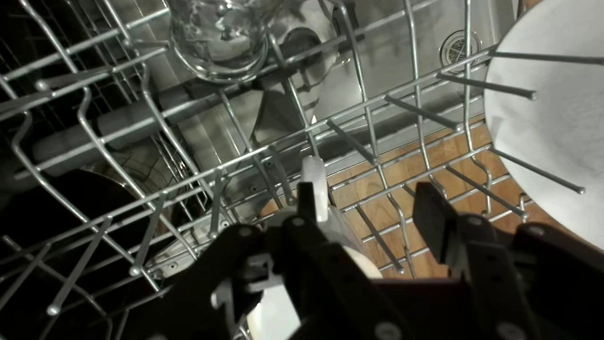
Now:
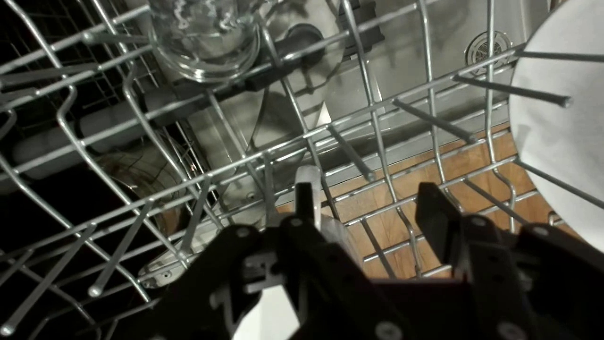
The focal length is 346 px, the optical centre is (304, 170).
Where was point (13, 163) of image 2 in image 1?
[34, 161]
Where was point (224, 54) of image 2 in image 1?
[235, 57]
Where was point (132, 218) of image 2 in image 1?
[145, 211]
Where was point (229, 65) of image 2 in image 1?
[241, 67]
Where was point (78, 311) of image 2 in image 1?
[90, 303]
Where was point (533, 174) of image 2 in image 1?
[506, 159]
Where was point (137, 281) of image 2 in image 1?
[147, 272]
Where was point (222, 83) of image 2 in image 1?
[234, 83]
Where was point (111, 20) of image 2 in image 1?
[125, 25]
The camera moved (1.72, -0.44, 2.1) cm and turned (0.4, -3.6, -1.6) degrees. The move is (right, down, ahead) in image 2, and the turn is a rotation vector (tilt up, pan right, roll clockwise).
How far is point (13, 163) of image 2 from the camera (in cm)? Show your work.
Same point in image 1: (34, 161)
Lens distortion: small
Without the rotation = (34, 161) rotated by (-0.4, 3.6, 1.6) degrees = (68, 157)
Parallax in x = 68 - 13 = 55 px
Pixels from centre = 68 - 304 = -236 px
Depth = (focal length × move right - pixels from centre × move ahead) / parallax = (346 × 1.72 - (-236) × 2.1) / 55 = (595.12 - (-495.6)) / 55 = 1090.72 / 55 = 19.8 cm
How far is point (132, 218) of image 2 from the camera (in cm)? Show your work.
Same point in image 1: (145, 211)
Lens distortion: small
Without the rotation = (145, 211) rotated by (-0.4, 3.6, 1.6) degrees = (169, 208)
Parallax in x = 169 - 132 = 37 px
Pixels from centre = 169 - 304 = -135 px
Depth = (focal length × move right - pixels from centre × move ahead) / parallax = (346 × 1.72 - (-135) × 2.1) / 37 = (595.12 - (-283.5)) / 37 = 878.62 / 37 = 23.7 cm
